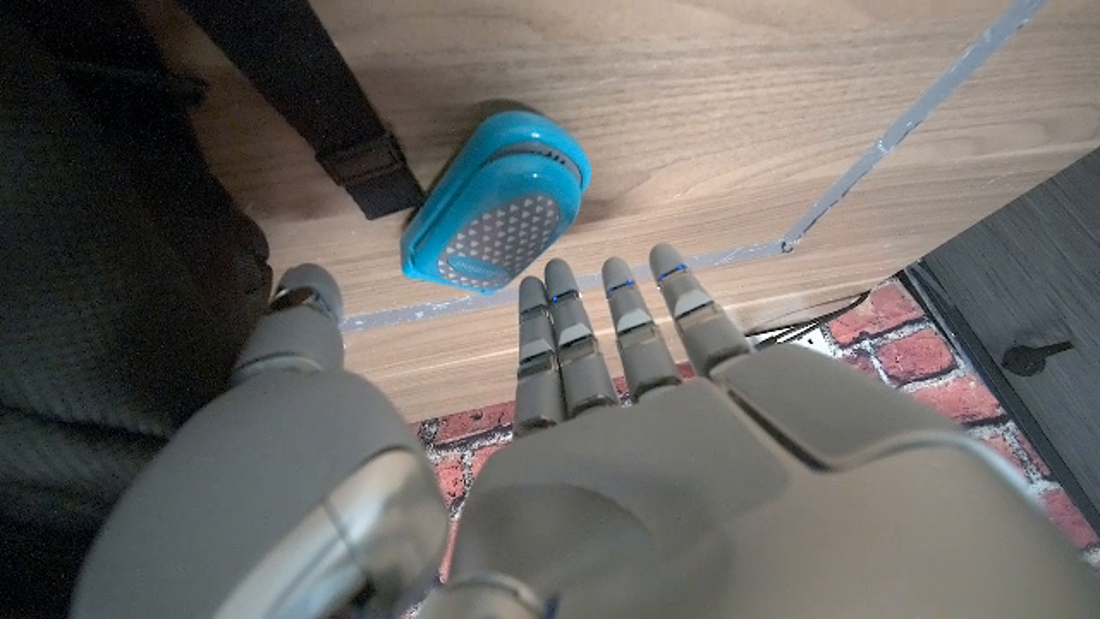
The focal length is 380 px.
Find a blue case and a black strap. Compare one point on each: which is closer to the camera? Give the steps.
Blue case: at (502, 207), depth ≈ 14.0 cm
Black strap: at (268, 33), depth ≈ 10.5 cm
Depths: 10.5 < 14.0
Answer: black strap
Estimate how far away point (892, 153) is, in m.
0.222
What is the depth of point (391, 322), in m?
0.258
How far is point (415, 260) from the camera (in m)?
0.165
